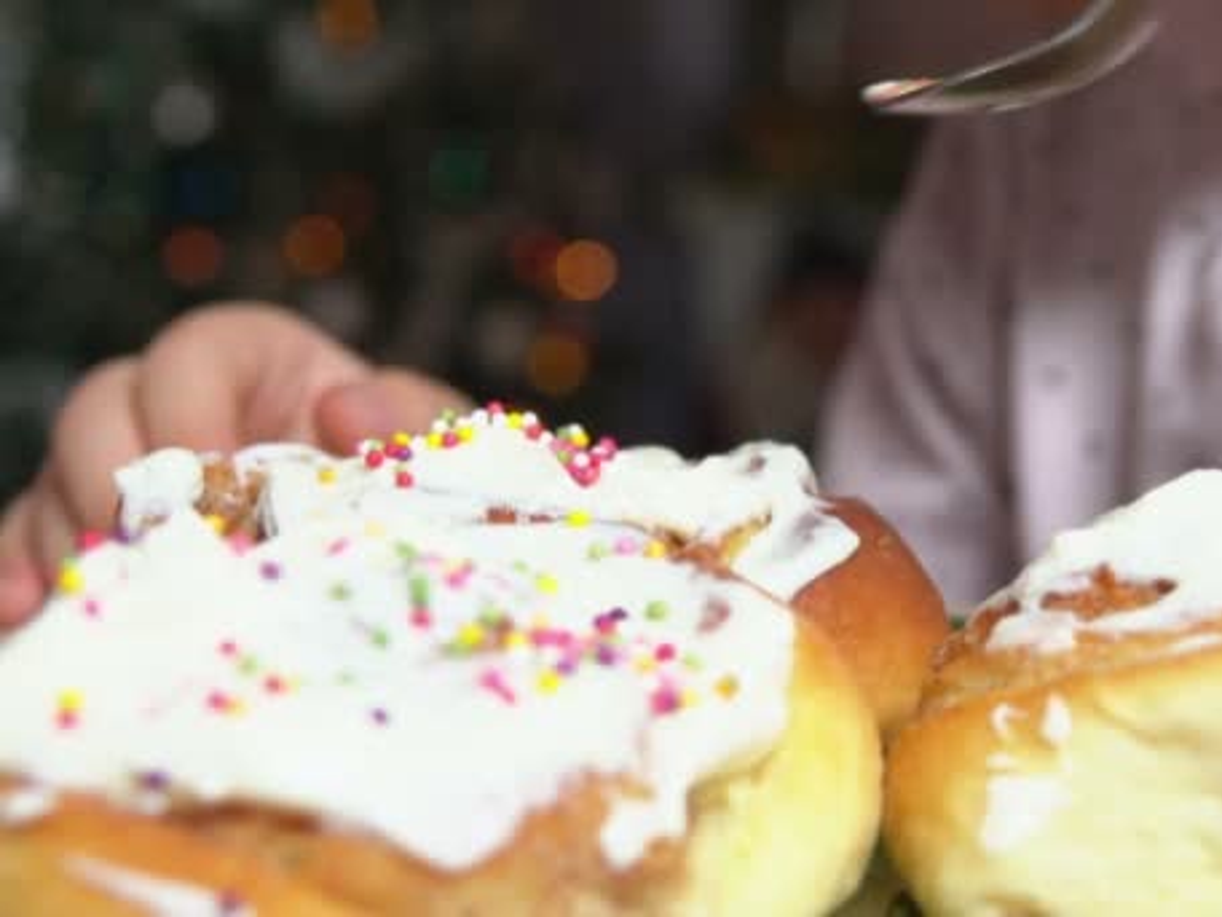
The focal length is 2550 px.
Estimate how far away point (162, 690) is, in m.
0.217
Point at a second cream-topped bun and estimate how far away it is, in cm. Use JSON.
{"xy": [604, 486], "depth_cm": 26.5}
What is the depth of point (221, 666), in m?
0.220
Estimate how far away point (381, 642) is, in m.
0.224
